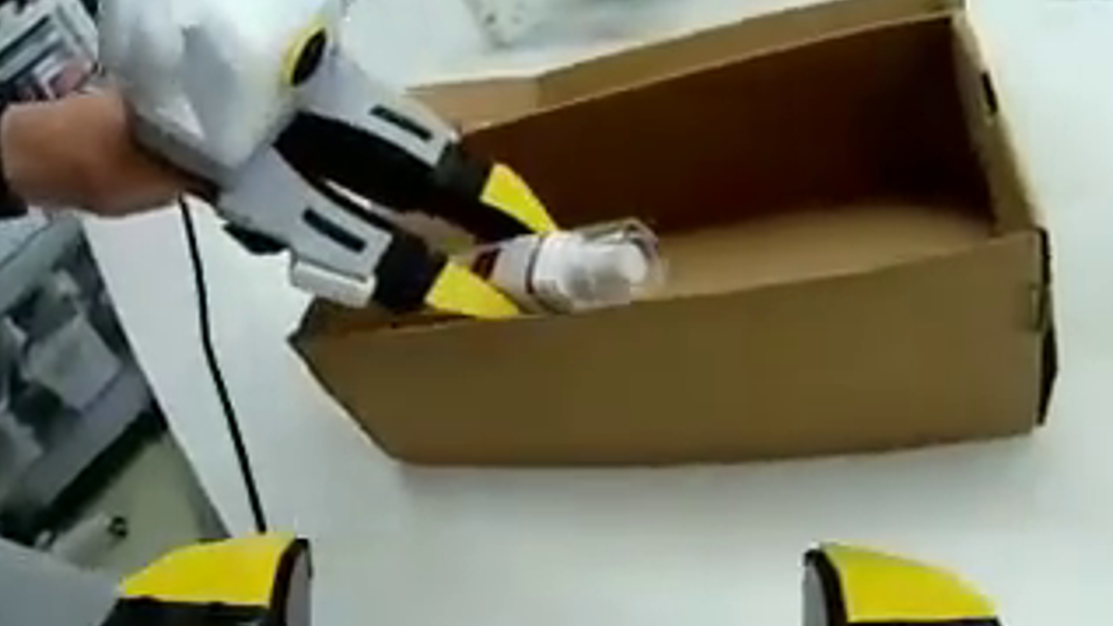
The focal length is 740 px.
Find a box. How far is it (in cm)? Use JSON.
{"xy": [817, 155], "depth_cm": 34.4}
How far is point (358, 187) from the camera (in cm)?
30.3
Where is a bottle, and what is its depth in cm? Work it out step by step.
Location: (600, 267)
Edge pixels: (494, 282), (660, 257)
Size in pixels = √((660 - 494)² + (282 - 257)²) = 168 px
Physical size ≈ 6.2 cm
Distance from the camera = focal length · physical size / size in pixels = 740 · 6.2 / 168 = 27.3 cm
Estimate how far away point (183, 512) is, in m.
1.611
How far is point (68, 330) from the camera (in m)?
2.073
